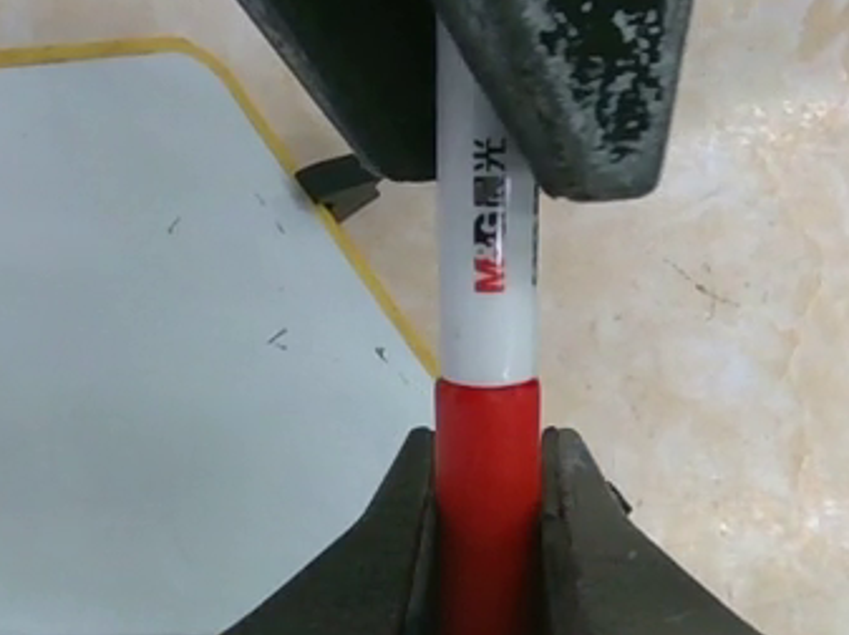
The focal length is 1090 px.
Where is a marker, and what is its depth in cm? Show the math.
Position in the image: (484, 177)
Opposite edges: (437, 395), (537, 395)
Span in pixels = 537 - 437 = 100 px
Physical span ≈ 1.0 cm
Depth = focal length × physical span / span in pixels = 1090 × 1.0 / 100 = 10.9 cm
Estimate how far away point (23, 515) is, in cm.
24.4
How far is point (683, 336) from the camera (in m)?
0.397
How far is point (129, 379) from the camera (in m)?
0.284
